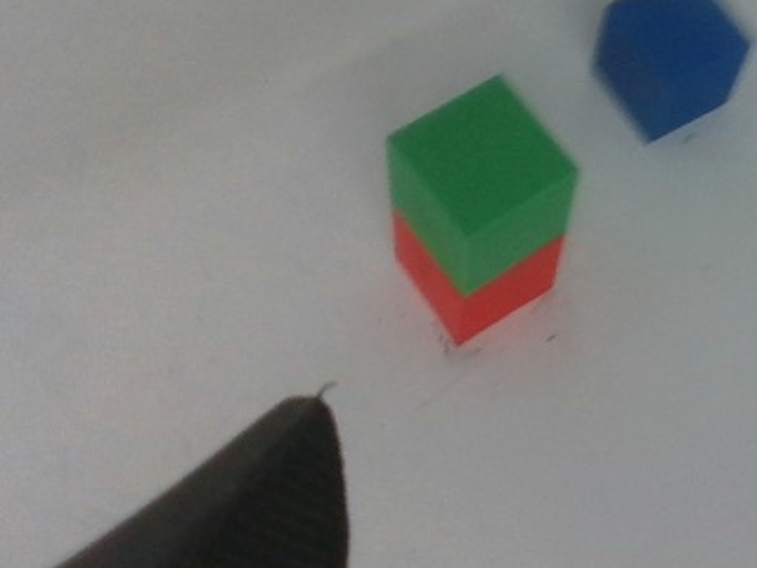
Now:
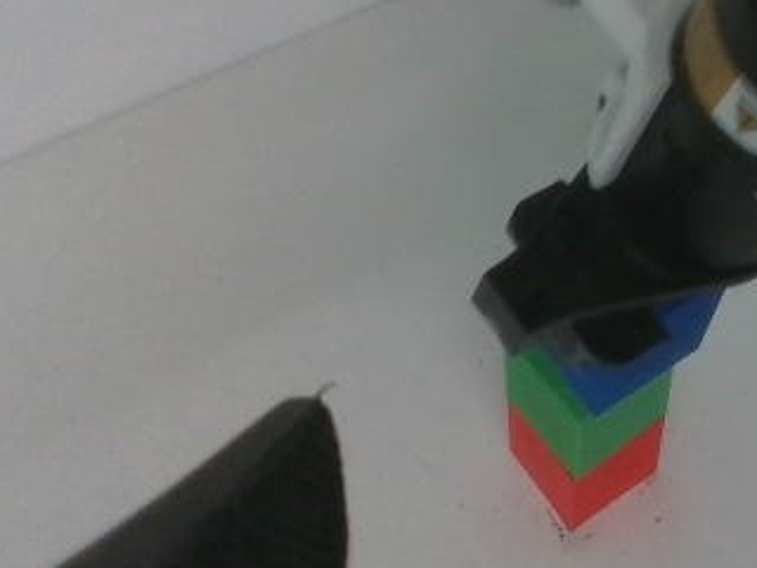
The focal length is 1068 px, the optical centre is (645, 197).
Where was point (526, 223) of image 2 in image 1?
moved
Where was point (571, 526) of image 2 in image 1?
[457, 341]
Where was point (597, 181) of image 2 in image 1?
moved
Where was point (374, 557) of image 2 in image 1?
[241, 363]
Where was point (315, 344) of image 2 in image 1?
[179, 128]
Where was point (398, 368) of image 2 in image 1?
[273, 160]
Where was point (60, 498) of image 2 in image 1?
out of view
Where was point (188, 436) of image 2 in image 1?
[30, 221]
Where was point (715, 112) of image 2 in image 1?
moved
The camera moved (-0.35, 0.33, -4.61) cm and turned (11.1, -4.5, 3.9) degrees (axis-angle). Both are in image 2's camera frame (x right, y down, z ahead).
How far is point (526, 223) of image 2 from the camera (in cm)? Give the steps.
Match in image 1: it moved, so can't triangulate
Depth ≈ 33.1 cm
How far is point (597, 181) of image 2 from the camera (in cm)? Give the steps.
Match in image 1: it moved, so can't triangulate
Depth ≈ 29.1 cm
